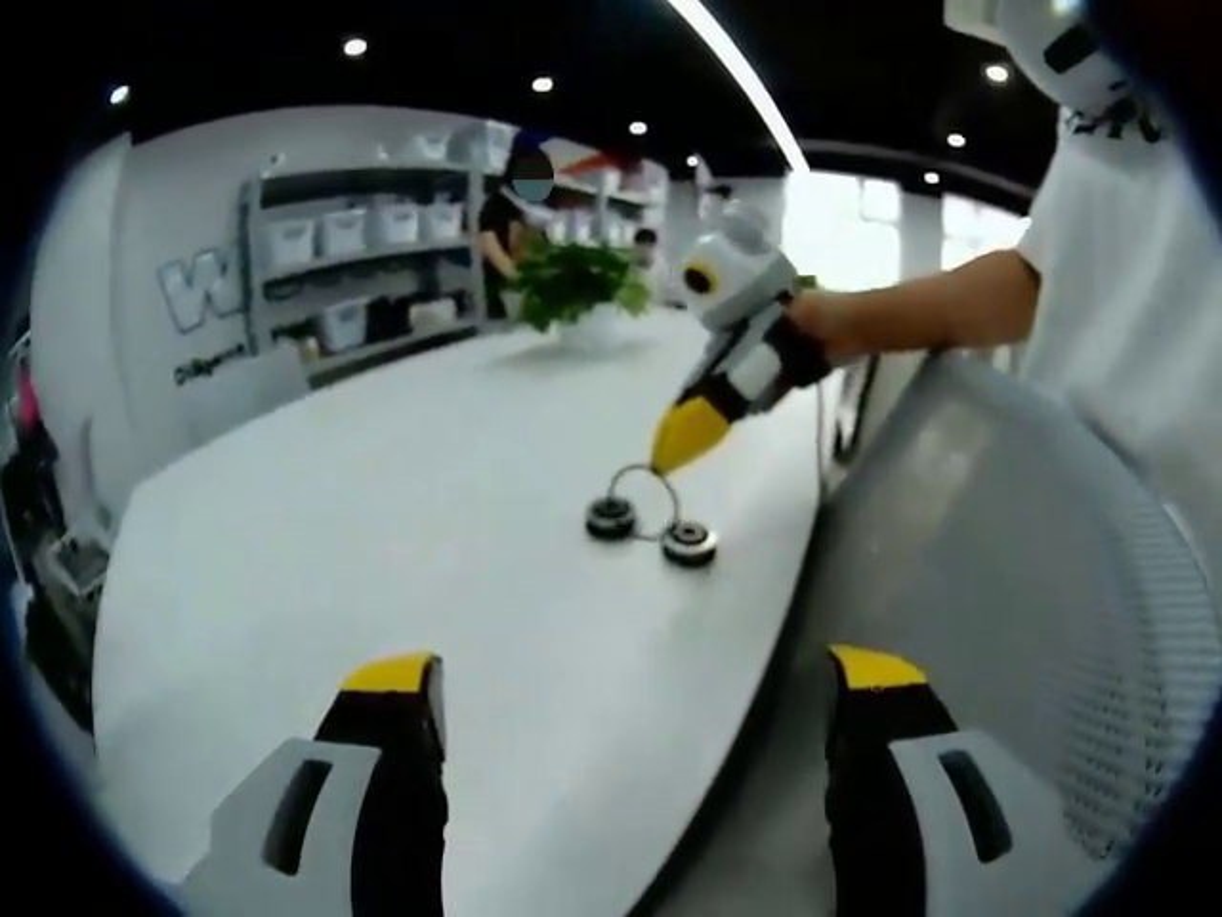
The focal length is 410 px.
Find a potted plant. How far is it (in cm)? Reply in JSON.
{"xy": [575, 285], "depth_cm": 84.3}
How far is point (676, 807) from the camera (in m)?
0.14
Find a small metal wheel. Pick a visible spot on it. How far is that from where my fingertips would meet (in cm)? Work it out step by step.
Where the fingertips would meet: at (635, 658), depth ≈ 11.6 cm
Small metal wheel: at (690, 545), depth ≈ 28.9 cm
Ahead = object depth - fingertip depth = 28.9 - 11.6 = 17.3 cm
Right of the fingertips ≈ 4.4 cm
Down from the fingertips ≈ -0.3 cm
Distance = √(ahead² + right² + down²) = √(17.3² + 4.4² + (-0.3)²) = 17.9 cm
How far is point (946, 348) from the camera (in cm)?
24.9
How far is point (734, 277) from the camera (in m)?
0.23
